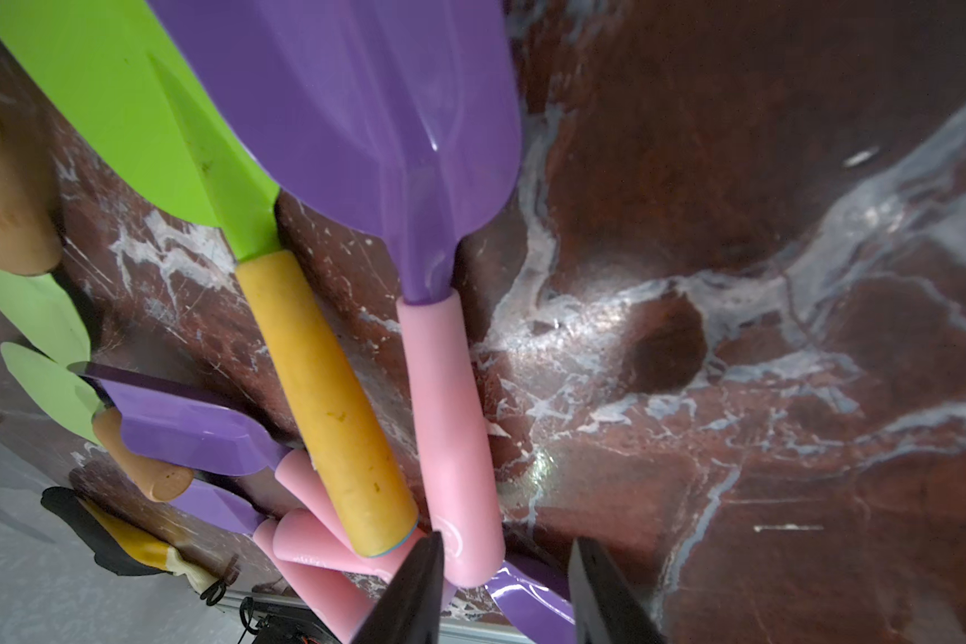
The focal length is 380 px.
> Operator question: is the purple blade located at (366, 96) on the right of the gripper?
Nope.
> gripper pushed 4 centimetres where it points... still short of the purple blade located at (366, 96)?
Nope.
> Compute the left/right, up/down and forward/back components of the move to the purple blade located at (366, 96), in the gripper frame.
2.9 centimetres left, 9.4 centimetres up, 2.5 centimetres forward.
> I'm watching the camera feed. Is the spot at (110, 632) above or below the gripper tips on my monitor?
Below.
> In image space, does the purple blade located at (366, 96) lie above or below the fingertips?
Above.
